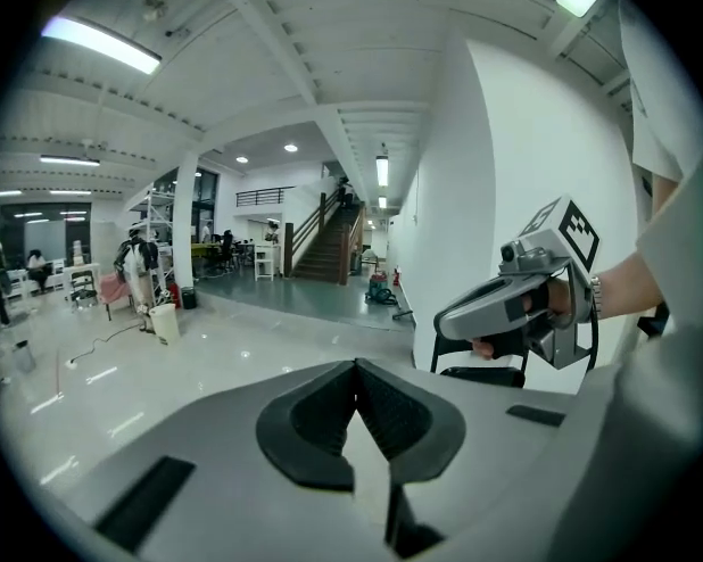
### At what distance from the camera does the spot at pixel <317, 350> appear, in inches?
~69.9 in

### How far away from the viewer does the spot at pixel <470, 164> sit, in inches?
~27.5 in

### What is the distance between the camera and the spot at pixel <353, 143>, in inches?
~96.9 in

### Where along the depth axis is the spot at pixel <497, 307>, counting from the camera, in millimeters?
~110 mm

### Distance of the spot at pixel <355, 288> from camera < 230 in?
yes

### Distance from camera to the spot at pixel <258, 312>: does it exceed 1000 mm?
yes

